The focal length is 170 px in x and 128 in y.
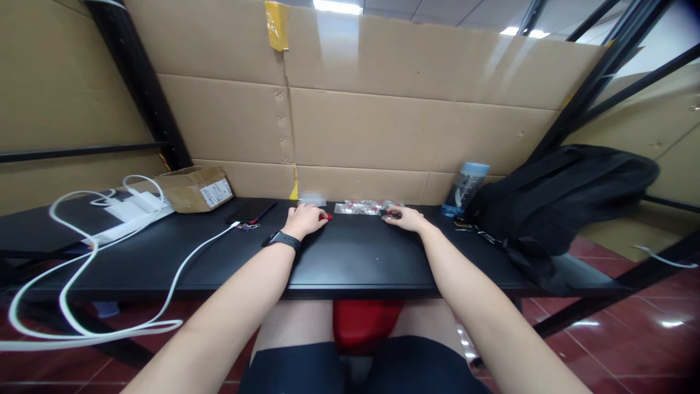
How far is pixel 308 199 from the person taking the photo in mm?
612

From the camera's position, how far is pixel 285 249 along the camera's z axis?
318 millimetres

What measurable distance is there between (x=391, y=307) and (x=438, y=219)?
1.315 ft

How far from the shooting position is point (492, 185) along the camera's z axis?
595 mm

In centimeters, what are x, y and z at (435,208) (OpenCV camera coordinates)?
(30.8, 7.0, 67.8)

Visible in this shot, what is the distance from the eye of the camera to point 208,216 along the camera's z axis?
51.7 cm

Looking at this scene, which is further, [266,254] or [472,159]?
[472,159]

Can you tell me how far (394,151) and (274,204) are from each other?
0.471 m

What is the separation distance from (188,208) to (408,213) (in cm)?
61.8

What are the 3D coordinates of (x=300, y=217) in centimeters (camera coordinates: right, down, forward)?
(-13.4, 7.2, 40.6)

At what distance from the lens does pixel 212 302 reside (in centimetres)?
23.1

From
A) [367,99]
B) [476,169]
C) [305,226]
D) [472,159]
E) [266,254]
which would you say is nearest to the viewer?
[266,254]

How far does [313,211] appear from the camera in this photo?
1.414 feet

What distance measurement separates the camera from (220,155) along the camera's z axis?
0.534 meters

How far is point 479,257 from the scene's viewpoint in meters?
0.475

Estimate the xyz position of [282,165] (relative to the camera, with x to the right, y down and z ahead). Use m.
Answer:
(-0.248, -0.126, 0.567)

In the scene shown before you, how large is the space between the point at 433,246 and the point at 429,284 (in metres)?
0.097

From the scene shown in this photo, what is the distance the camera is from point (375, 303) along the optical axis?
1.678 ft

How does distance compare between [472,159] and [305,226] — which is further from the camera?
[472,159]

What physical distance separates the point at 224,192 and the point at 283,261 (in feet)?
1.405

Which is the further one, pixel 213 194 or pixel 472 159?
pixel 472 159

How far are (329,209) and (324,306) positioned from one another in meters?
0.332

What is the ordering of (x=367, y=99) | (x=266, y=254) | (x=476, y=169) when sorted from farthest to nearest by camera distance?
(x=476, y=169)
(x=367, y=99)
(x=266, y=254)
